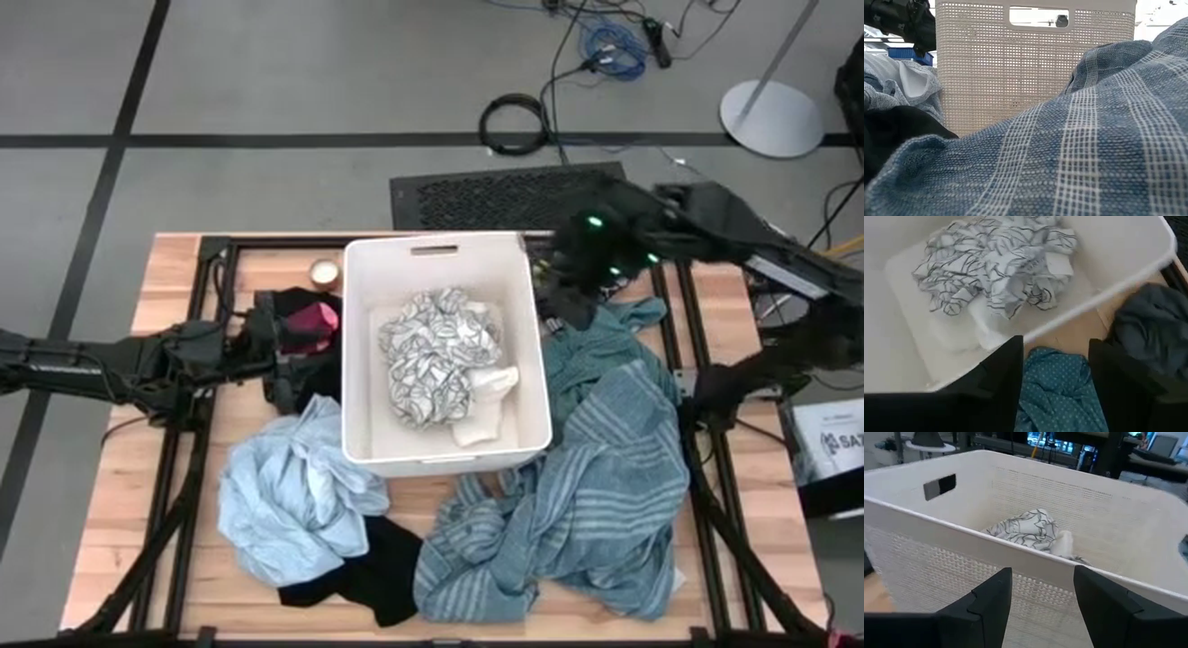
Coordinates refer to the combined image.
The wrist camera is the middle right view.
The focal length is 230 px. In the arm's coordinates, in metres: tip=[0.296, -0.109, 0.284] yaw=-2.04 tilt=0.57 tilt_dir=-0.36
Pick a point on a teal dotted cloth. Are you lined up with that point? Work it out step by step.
Teal dotted cloth: at (1053, 384)
Going straight down, the gripper lands at: (1054, 353)
Offset right in the picture ≈ -0.002 m
Offset up in the picture ≈ -0.049 m
Picture right, in the arm's axes = (cos(yaw), sin(yaw)) = (cos(-2.04), sin(-2.04)) = (-0.452, -0.892)
Picture up, in the arm's axes = (-sin(yaw), cos(yaw)) = (0.892, -0.452)
Move = offset right × picture right + offset up × picture up = -0.002 × (-0.452, -0.892) + (-0.049) × (0.892, -0.452) = (-0.043, 0.024) m
Target = tip + move = (0.296, -0.109) + (-0.043, 0.024) = (0.253, -0.085) m
Distance to move = √((-0.043)² + 0.024²) = 0.049 m
Lined up (within 0.02 m)? 0.049 ≥ 0.02, so no
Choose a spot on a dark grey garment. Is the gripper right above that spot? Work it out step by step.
Dark grey garment: at (1161, 330)
Going straight down, the gripper lands at: (1054, 353)
Offset right in the picture ≈ 0.166 m
Offset up in the picture ≈ 0.035 m
Picture right, in the arm's axes = (cos(yaw), sin(yaw)) = (cos(-2.04), sin(-2.04)) = (-0.452, -0.892)
Picture up, in the arm's axes = (-sin(yaw), cos(yaw)) = (0.892, -0.452)
Move = offset right × picture right + offset up × picture up = 0.166 × (-0.452, -0.892) + 0.035 × (0.892, -0.452) = (-0.044, -0.164) m
Target = tip + move = (0.296, -0.109) + (-0.044, -0.164) = (0.252, -0.273) m
Distance to move = √((-0.044)² + (-0.164)²) = 0.170 m
Lined up (within 0.02 m)? 0.170 ≥ 0.02, so no
